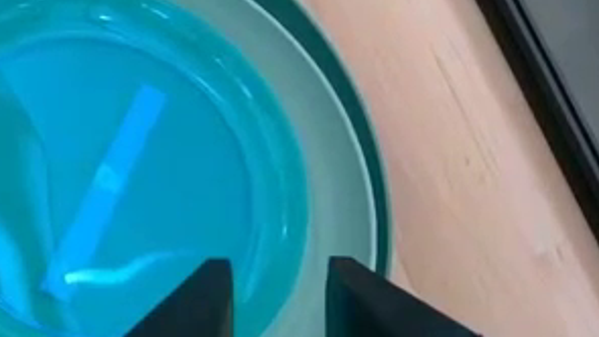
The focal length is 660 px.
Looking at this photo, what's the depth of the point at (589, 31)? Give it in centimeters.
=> ~240.4 cm
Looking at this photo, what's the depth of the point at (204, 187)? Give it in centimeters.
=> ~26.1 cm
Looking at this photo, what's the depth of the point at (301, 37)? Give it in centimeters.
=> ~32.0 cm
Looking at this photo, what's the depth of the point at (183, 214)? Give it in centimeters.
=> ~25.1 cm
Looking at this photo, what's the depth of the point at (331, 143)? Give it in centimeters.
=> ~27.9 cm
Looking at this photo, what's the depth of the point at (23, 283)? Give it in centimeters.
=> ~20.9 cm
